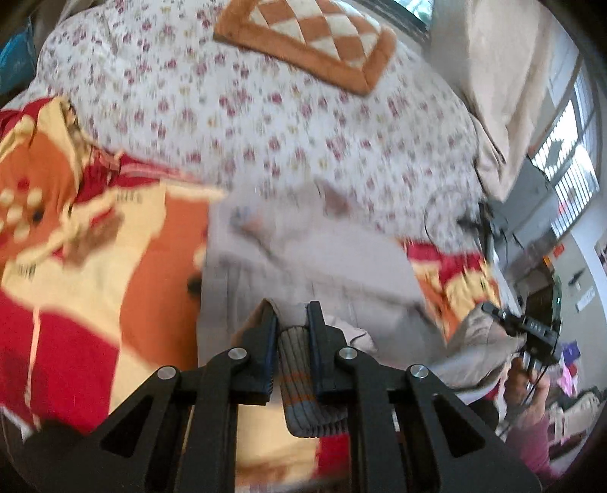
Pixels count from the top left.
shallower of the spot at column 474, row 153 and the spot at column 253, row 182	The spot at column 253, row 182
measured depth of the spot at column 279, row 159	18 inches
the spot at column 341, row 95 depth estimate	18 inches
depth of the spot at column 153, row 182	14 inches
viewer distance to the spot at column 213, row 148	17 inches
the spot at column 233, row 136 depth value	17 inches
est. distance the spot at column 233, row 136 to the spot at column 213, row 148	2 inches
